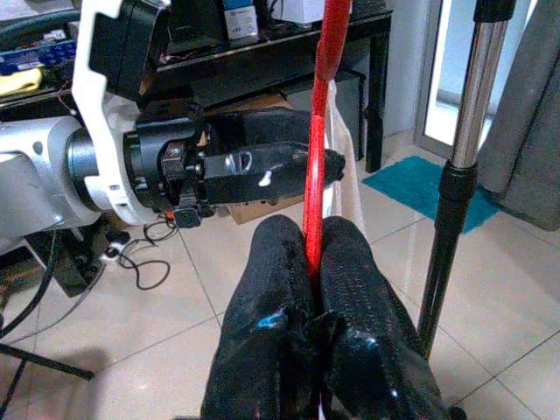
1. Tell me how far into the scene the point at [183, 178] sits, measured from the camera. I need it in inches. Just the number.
6.6
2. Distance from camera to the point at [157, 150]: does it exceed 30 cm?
no
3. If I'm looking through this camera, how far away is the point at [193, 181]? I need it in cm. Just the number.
16.6
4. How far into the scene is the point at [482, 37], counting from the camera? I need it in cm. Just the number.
26.6
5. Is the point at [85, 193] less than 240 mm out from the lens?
yes
